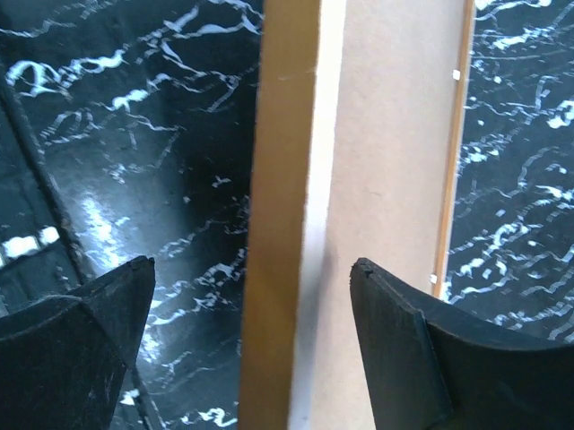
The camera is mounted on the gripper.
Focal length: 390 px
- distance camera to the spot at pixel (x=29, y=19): 297 mm
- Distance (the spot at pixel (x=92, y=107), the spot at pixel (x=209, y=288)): 186 mm
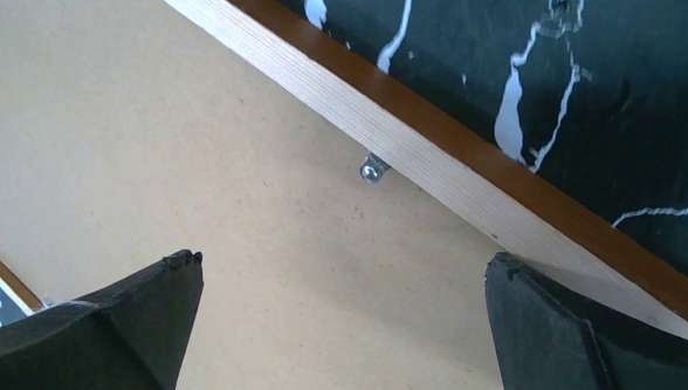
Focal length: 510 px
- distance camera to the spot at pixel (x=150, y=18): 202 mm
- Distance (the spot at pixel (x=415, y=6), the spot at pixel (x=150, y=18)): 110 mm
